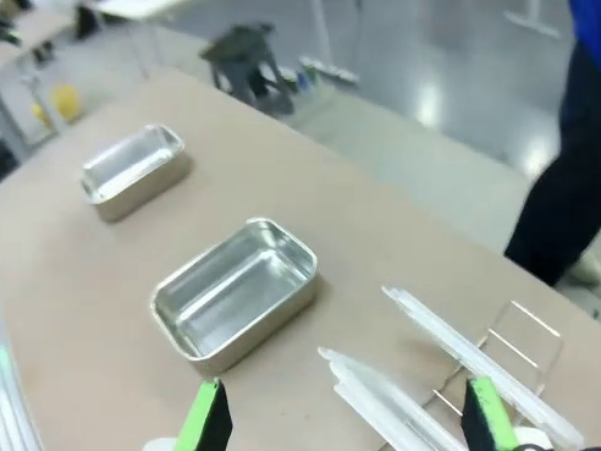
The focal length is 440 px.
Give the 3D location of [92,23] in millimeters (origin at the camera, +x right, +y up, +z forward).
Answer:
(-2194, 2145, 3993)

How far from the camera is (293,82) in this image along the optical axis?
98.09 inches

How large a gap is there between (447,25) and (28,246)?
120.01 inches

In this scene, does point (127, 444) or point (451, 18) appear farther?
point (451, 18)

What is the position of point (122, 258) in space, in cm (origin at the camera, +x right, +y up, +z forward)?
(-27.1, -4.8, 63.8)

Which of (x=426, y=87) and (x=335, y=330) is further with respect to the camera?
(x=426, y=87)

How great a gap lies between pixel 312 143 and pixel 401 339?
0.38 meters

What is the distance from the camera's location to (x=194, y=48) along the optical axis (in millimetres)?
3191

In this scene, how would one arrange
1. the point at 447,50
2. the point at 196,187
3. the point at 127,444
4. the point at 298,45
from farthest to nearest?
the point at 298,45
the point at 447,50
the point at 196,187
the point at 127,444

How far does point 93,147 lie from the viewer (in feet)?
2.90

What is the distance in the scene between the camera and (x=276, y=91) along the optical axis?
2.48 m

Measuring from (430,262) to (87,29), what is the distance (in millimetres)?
4752

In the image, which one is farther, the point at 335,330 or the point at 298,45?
the point at 298,45

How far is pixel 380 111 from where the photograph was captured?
2250 millimetres

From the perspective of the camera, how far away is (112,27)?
13.471ft

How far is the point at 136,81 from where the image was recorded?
9.737 feet

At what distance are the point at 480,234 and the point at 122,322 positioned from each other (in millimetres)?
1416

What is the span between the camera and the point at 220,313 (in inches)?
21.24

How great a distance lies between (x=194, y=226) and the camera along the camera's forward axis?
653 mm

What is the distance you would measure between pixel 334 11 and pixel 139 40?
1.72m

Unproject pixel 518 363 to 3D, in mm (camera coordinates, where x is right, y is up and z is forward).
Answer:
(233, -145, 418)

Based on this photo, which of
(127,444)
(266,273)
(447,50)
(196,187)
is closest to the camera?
(127,444)

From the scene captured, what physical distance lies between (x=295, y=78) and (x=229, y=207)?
200.0 cm
